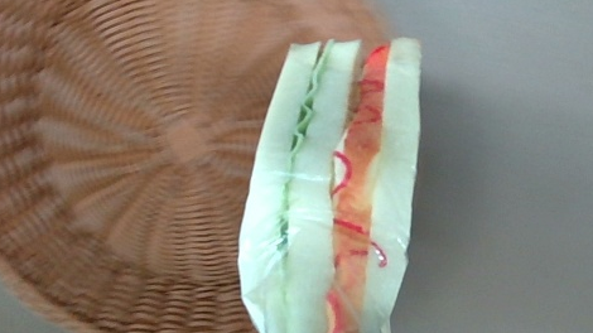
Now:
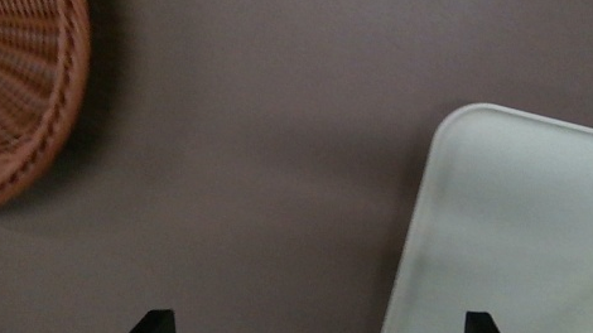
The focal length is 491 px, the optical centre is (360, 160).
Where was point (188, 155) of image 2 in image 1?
[472, 268]
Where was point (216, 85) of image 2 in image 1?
[510, 198]
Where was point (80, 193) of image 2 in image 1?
hidden
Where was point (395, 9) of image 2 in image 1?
out of view
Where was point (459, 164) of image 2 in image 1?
out of view
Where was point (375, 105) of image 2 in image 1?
out of view
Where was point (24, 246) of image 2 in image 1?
out of view
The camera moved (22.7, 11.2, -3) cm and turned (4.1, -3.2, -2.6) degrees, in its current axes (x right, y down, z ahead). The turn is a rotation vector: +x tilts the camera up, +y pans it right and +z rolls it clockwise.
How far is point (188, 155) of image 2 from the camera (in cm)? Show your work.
Same point in image 1: (472, 268)
Lens distortion: small
Corrected for the turn = (472, 268) rotated by (-4.1, 3.2, 2.6) degrees = (498, 313)
Shift in x = 498 - 188 = 310 px
Pixels from centre = 498 - 360 = 138 px
Depth = (focal length × move right - pixels from centre × move ahead) / shift = (491 × 22.7 - 138 × (-3)) / 310 = (11145.7 - (-414)) / 310 = 11559.7 / 310 = 37.3 cm
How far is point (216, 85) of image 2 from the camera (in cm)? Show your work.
Same point in image 1: (510, 198)
Lens distortion: small
Corrected for the turn = (510, 198) rotated by (-4.1, 3.2, 2.6) degrees = (539, 242)
Shift in x = 539 - 216 = 323 px
Pixels from centre = 539 - 360 = 179 px
Depth = (focal length × move right - pixels from centre × move ahead) / shift = (491 × 22.7 - 179 × (-3)) / 323 = (11145.7 - (-537)) / 323 = 11682.7 / 323 = 36.2 cm
